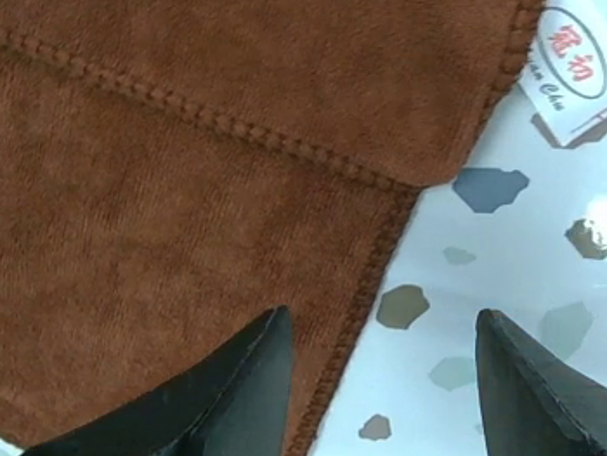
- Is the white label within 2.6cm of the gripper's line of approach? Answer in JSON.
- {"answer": false}
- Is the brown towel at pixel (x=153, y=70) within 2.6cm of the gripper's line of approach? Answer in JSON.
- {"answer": false}
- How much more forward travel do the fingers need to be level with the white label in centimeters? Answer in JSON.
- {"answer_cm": 5.3}
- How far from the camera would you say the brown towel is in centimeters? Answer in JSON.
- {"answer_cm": 17.4}
